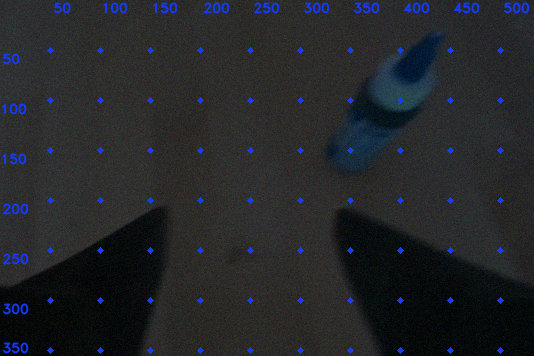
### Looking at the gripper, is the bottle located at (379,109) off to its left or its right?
From what I can see, right.

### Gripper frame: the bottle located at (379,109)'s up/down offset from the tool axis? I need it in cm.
Moving 3.0 centimetres up aligns it.

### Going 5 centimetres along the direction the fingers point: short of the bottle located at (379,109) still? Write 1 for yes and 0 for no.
1

